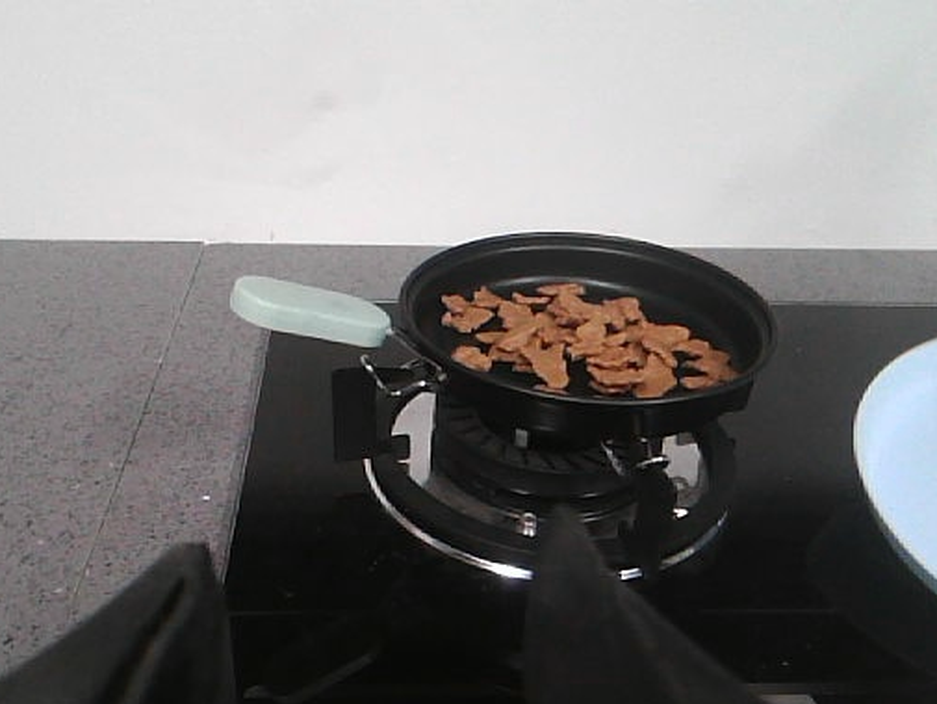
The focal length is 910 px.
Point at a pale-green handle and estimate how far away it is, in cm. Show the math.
Pixel: (277, 305)
Edges: (231, 296), (389, 327)
Apparent size = √((389 − 231)² + (327 − 296)²) = 161 px
Actual size ≈ 6.3 cm
Depth = focal length × actual size / apparent size = 910 × 6.3 / 161 = 35.6 cm
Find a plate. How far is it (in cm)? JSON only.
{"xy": [921, 409], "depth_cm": 46.3}
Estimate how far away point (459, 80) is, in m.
0.612
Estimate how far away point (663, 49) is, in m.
0.603
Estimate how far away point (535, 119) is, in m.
0.628
